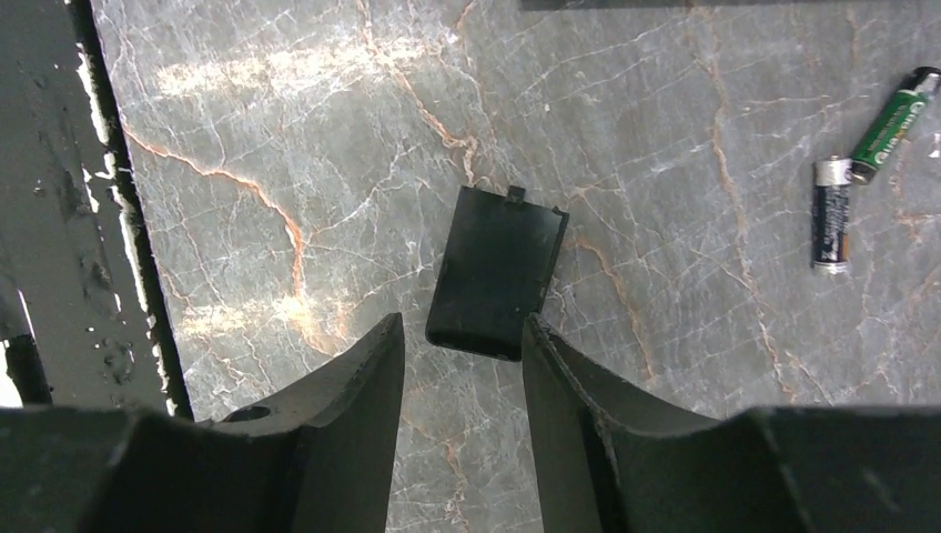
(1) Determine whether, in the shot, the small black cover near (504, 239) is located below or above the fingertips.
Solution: above
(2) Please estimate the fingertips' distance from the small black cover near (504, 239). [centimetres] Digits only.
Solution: 3.2
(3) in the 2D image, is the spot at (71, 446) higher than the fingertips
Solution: no
